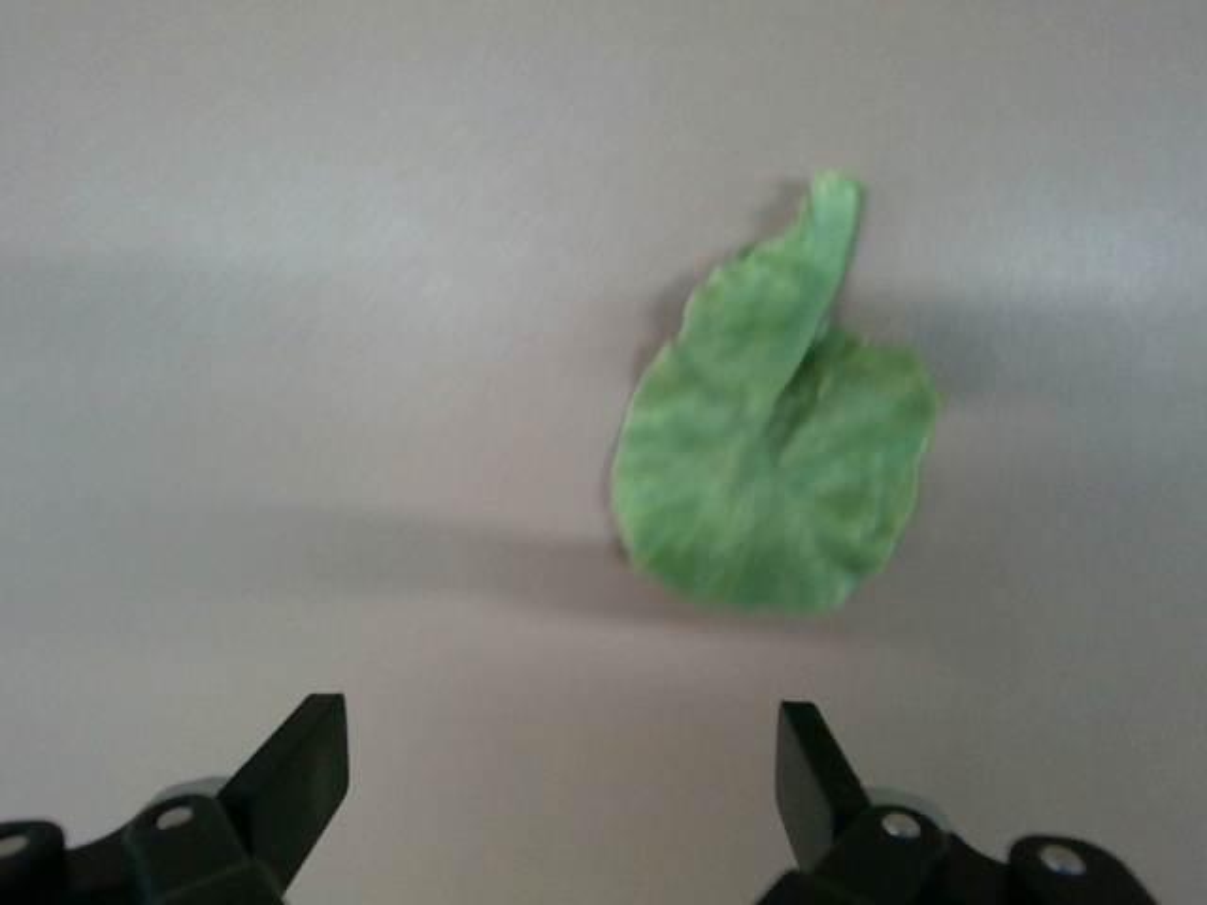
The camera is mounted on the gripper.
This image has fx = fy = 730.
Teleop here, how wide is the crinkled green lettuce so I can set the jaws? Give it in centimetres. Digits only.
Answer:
9.5
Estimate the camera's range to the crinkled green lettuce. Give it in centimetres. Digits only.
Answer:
25.0
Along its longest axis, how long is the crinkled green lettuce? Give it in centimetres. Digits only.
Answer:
15.0
